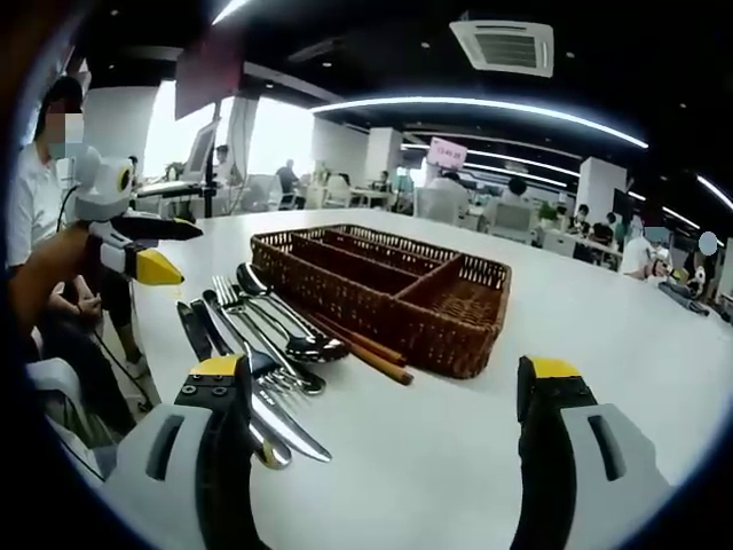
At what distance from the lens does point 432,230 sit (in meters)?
0.93

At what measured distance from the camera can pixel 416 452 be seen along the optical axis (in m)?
0.11

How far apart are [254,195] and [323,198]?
3.886 ft

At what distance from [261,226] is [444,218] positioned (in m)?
1.85

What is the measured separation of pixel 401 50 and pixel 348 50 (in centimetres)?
74.4

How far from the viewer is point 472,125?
4188mm

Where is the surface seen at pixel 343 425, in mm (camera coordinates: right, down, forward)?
(-24, 113, 130)

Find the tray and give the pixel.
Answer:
(384,287)

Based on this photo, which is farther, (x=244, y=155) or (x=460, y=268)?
(x=244, y=155)

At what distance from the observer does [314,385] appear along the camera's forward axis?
0.16 metres

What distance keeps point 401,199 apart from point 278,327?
3975 mm

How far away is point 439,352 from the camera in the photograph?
19.0 centimetres

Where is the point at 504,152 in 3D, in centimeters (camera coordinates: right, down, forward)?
(264.7, -215.7, 433.7)

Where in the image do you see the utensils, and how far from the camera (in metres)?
(267,363), 0.170 metres

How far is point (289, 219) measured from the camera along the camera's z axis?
0.80m

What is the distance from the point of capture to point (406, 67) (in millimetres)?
2669

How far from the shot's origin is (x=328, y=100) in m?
4.07

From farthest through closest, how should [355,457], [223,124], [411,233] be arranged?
[223,124] → [411,233] → [355,457]
